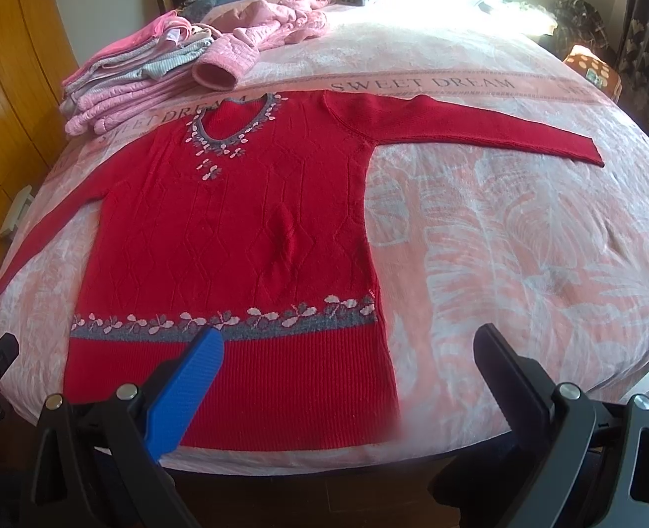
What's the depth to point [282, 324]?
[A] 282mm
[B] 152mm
A
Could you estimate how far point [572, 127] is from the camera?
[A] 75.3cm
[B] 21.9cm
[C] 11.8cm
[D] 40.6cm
D
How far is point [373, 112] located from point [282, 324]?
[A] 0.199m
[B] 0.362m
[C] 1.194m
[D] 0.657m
B
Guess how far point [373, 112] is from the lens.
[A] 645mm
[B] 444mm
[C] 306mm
B
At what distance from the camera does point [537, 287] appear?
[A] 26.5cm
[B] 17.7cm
A
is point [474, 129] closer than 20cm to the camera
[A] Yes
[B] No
B
